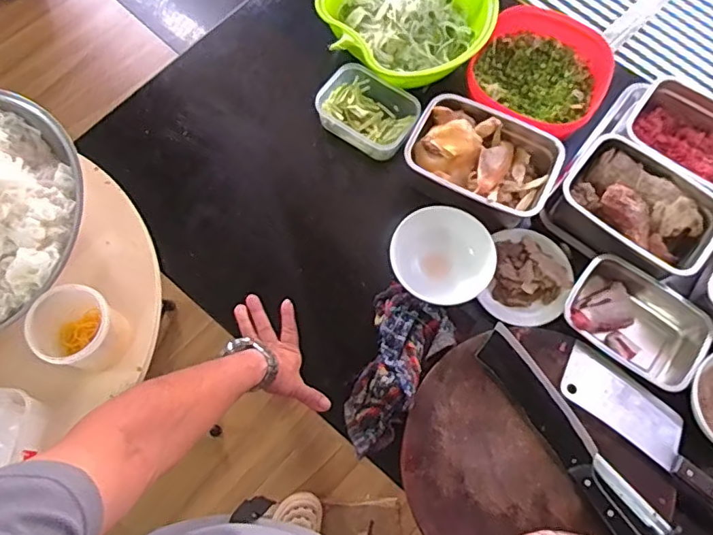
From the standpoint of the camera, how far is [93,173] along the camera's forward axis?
782 millimetres

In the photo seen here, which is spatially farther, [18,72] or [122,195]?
[18,72]

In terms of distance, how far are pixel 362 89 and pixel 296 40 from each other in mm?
158

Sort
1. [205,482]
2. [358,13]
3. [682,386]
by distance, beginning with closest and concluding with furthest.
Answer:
[682,386], [358,13], [205,482]

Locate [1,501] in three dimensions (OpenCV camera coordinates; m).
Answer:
(-0.207, 0.137, 0.319)

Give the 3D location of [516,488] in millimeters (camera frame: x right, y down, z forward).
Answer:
(198, 272, 674)

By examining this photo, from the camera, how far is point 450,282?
2.514 ft

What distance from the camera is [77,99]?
1.584 meters

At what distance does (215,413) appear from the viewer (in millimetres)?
550

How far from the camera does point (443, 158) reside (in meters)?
0.795

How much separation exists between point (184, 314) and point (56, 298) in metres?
0.748

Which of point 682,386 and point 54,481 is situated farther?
point 682,386

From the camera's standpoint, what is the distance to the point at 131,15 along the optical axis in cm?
172.5

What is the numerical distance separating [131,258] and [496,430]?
0.543 meters

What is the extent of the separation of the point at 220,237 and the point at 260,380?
264 millimetres

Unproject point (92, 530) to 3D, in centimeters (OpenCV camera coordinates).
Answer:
(-17.3, 17.2, 35.8)

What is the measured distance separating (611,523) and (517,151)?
1.689ft

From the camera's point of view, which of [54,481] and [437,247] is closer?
[54,481]

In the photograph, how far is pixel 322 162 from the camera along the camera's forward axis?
0.861 meters

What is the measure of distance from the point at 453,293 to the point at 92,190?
52.0 centimetres

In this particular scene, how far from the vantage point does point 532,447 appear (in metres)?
0.688

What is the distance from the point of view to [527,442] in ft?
2.268

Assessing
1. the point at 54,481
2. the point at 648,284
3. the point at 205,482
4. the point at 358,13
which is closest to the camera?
the point at 54,481
